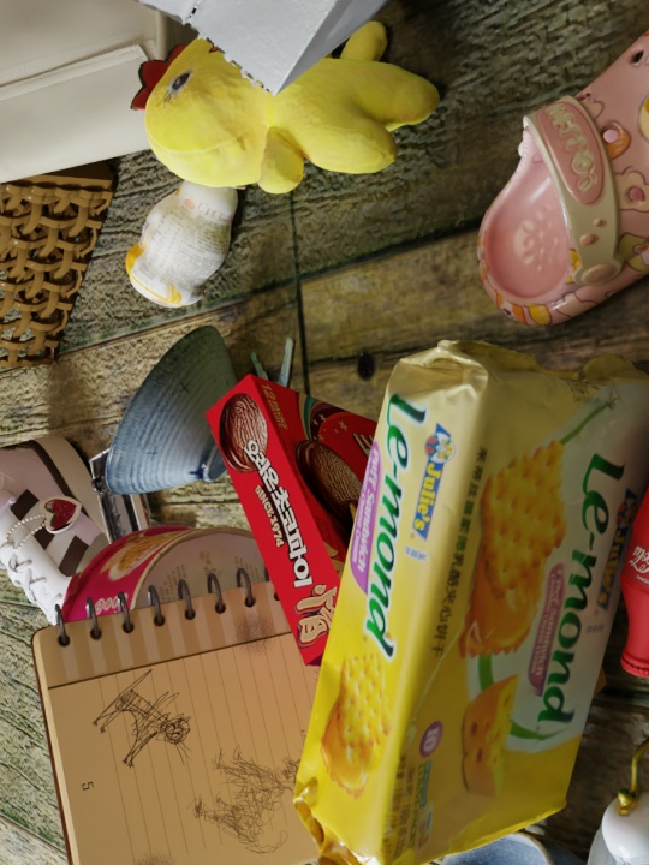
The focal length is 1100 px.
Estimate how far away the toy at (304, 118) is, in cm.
67.0
